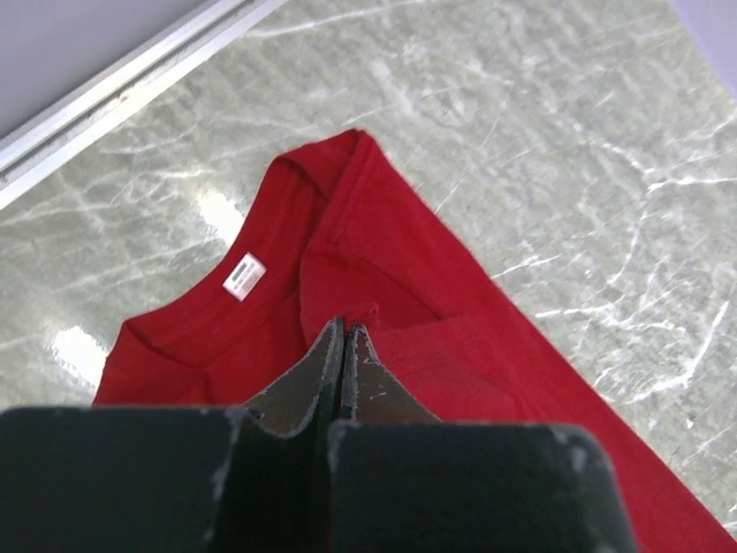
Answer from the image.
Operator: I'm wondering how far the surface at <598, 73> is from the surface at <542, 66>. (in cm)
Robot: Approximately 6.2 centimeters.
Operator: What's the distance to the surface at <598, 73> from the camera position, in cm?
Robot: Close to 41.2 centimeters.
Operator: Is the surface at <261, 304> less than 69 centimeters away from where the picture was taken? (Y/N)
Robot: Y
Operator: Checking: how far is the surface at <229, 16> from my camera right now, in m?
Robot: Estimated at 0.316 meters.
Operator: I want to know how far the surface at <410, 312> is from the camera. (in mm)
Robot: About 325 millimeters.
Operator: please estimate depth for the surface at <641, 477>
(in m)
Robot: Its depth is about 0.374 meters.
